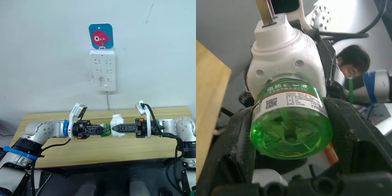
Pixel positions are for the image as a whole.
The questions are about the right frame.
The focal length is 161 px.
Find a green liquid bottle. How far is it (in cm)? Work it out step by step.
Pixel: (290, 122)
Edge pixels: (252, 118), (328, 118)
Size in the image = 328 - 252 = 76 px
Physical size ≈ 3.8 cm
Distance from the camera = focal length × physical size / size in the image = 161 × 3.8 / 76 = 8.0 cm
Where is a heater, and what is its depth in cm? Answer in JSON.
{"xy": [283, 57], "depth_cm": 9.7}
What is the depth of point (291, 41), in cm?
9.6
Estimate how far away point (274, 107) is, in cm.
7.7
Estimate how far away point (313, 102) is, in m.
0.080
